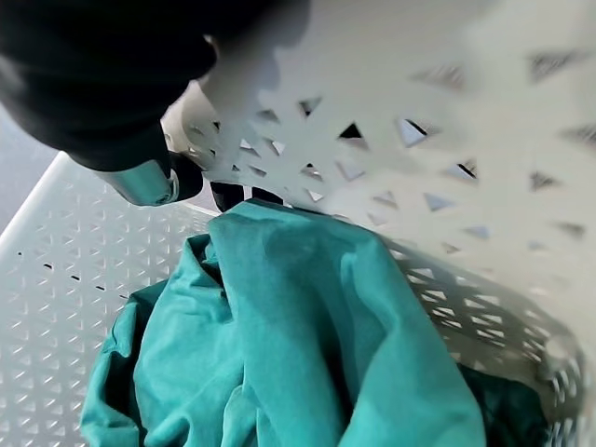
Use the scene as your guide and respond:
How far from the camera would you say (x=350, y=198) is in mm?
83

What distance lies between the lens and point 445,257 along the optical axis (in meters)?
0.09

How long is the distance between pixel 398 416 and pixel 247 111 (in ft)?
0.28

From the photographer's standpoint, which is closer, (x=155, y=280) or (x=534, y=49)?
(x=534, y=49)

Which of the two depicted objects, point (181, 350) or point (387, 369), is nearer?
point (387, 369)

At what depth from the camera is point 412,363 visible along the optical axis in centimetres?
8.1

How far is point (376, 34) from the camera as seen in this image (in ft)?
0.14

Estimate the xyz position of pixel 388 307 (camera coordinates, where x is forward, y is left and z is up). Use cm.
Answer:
(8.6, -3.1, -2.1)

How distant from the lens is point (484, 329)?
0.402 feet

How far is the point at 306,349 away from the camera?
0.09 meters

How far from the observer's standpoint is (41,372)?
0.16 meters

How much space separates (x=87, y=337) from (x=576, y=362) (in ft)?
0.75

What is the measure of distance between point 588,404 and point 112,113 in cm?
15.2

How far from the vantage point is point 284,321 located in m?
0.09

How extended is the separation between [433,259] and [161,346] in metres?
0.12

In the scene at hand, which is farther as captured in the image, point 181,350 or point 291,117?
point 181,350

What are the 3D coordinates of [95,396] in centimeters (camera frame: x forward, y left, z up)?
(14.0, 9.0, -7.6)

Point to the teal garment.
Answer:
[307,354]
